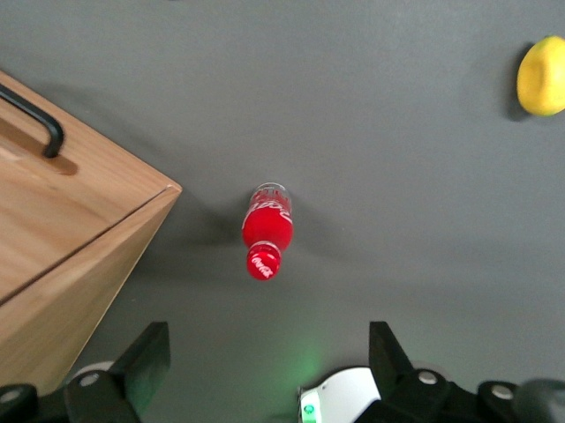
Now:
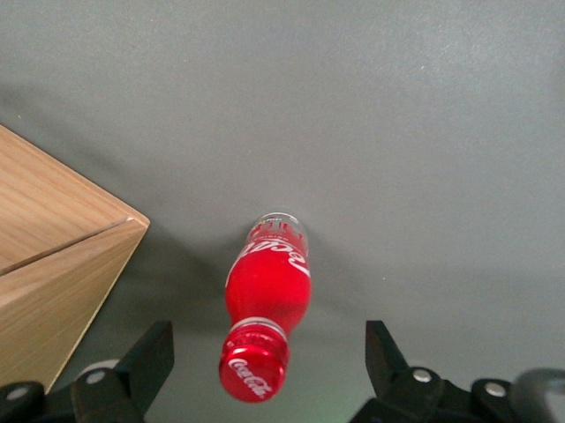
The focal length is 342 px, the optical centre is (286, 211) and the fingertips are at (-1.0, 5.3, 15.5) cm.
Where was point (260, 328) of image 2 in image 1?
[267, 245]
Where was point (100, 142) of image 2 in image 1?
[145, 130]
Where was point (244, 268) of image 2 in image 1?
[254, 217]
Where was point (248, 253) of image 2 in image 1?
[255, 209]
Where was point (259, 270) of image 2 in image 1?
[262, 218]
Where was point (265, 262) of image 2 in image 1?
[265, 214]
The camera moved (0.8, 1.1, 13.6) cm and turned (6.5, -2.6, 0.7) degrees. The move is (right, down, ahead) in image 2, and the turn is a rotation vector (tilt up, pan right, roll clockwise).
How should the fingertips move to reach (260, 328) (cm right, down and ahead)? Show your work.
In image 1: (267, 245)
Lens distortion: small
Corrected for the turn = (267, 245) rotated by (-6.5, 2.6, -0.7) degrees = (283, 285)
Shift in y = 285 - 328 = -43 px
Pixels from centre = 285 - 211 = 74 px
Depth = (focal length × move down - pixels from centre × move ahead) / shift = (342 × 1.1 - 74 × 13.6) / (-43) = (376.2 - 1006.4) / (-43) = -630.2 / (-43) = 14.7 cm
Right of the camera = (x - centre x) × depth / focal length = (260 - 286) × 14.7 / 342 = -1.1 cm
Down from the camera = (y - centre y) × depth / focal length = (328 - 211) × 14.7 / 342 = 5.0 cm
From the fingertips = (right, down, depth) - fingertips = (-1.1, 5.0, 14.7) - (-1.0, 5.3, 15.5) = (-0.1, -0.3, -0.8) cm
Would the fingertips close on that exact spot? yes
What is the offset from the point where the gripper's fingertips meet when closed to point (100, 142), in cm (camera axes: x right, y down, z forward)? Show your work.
In image 1: (145, 130)
Lens distortion: small
Corrected for the turn = (145, 130) rotated by (-6.5, 2.6, -0.7) degrees = (165, 173)
Shift in x = 165 - 100 = 65 px
Pixels from centre = 165 - 286 = -121 px
Depth = (focal length × move right - pixels from centre × move ahead) / shift = (342 × 0.8 - (-121) × 13.6) / 65 = (273.6 - (-1645.6)) / 65 = 1919.2 / 65 = 29.5 cm
Right of the camera ≈ -16.3 cm
Down from the camera ≈ -6.1 cm
From the fingertips = (right, down, depth) - fingertips = (-16.3, -6.1, 29.5) - (-1.0, 5.3, 15.5) = (-15.3, -11.4, 14.0) cm
Would the fingertips close on that exact spot? no
